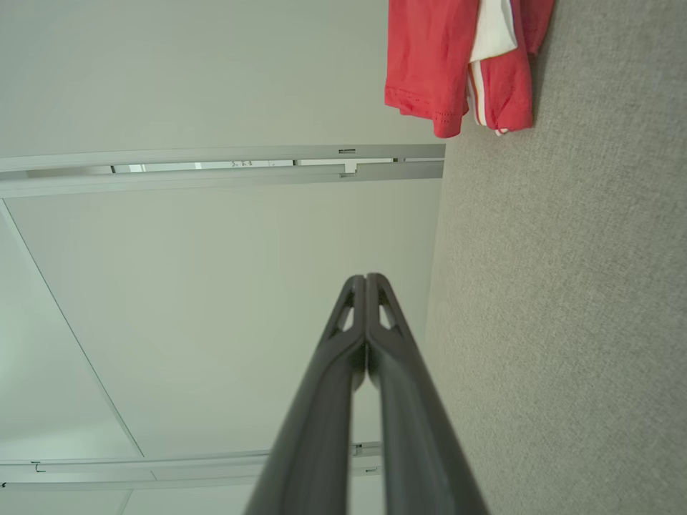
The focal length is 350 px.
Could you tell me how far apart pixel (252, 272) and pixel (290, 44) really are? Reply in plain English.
The Euclidean distance from pixel (252, 272) to pixel (290, 44) measures 48.9 centimetres.

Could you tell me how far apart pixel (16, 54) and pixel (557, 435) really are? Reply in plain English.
The Euclidean distance from pixel (16, 54) to pixel (557, 435) measures 97.6 centimetres.

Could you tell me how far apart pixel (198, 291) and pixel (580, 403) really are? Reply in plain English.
The Euclidean distance from pixel (198, 291) to pixel (580, 403) measures 82.2 centimetres.

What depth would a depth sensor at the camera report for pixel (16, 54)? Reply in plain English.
From the viewpoint of this photo, pixel (16, 54) is 63.0 centimetres away.

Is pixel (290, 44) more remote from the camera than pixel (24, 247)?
No.

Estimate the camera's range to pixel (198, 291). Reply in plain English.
The distance from the camera to pixel (198, 291) is 86.3 centimetres.

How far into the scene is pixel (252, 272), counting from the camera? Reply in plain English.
In camera coordinates, pixel (252, 272) has a depth of 85.4 centimetres.

